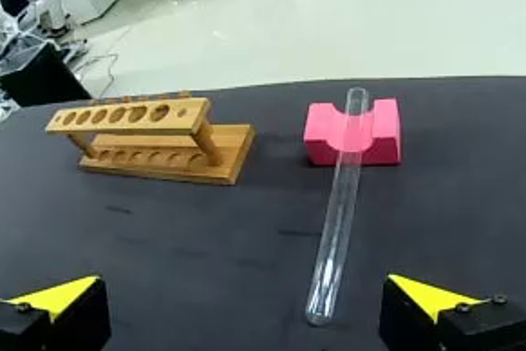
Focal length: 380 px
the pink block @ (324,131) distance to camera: 12.7 inches.
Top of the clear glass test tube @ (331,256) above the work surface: 1.0 inches.
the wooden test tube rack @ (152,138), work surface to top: 3.3 inches.
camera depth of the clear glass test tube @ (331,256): 11.1 inches.
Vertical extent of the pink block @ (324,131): 1.5 inches.
